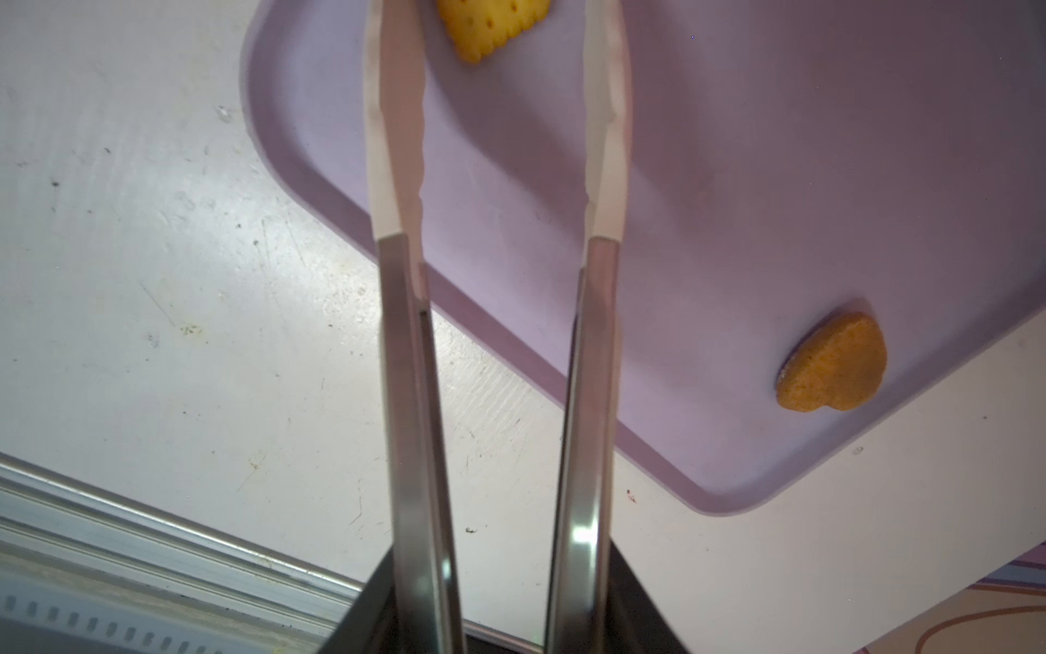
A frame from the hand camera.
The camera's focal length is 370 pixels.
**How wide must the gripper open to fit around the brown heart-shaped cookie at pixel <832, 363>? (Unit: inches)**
Around 1.9in.

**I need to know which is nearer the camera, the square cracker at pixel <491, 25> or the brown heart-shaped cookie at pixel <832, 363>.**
The square cracker.

